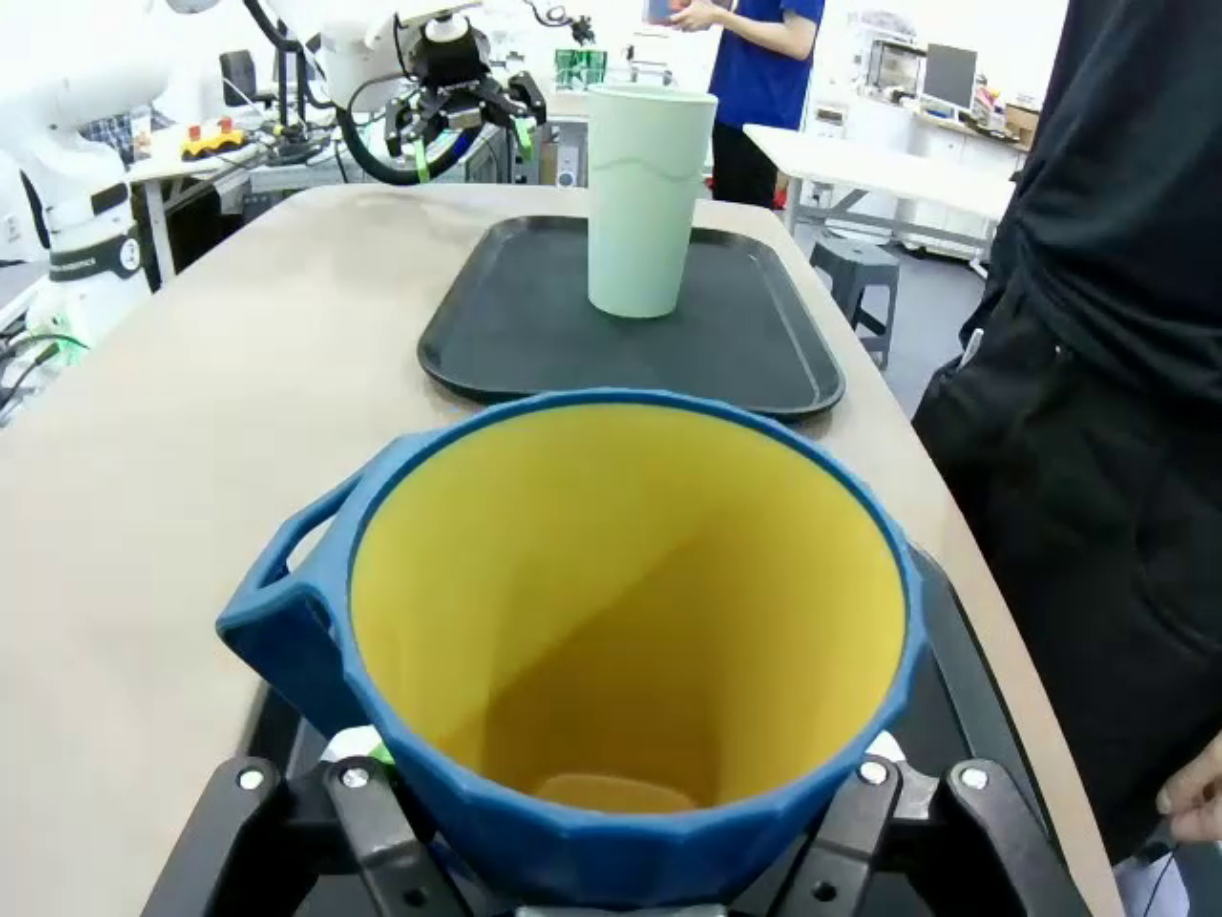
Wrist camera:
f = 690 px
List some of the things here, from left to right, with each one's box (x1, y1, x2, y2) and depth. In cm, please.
- white table: [0, 183, 1123, 917], 30.8 cm
- white table: [126, 126, 263, 285], 150.8 cm
- black tray: [241, 550, 1058, 917], 23.7 cm
- black tray: [418, 216, 844, 422], 47.9 cm
- light green cup: [588, 84, 718, 319], 40.9 cm
- white table: [745, 124, 1014, 248], 119.6 cm
- gray stool: [810, 235, 899, 369], 215.7 cm
- computer monitor: [922, 44, 978, 111], 296.7 cm
- cardboard box: [1006, 103, 1041, 147], 301.5 cm

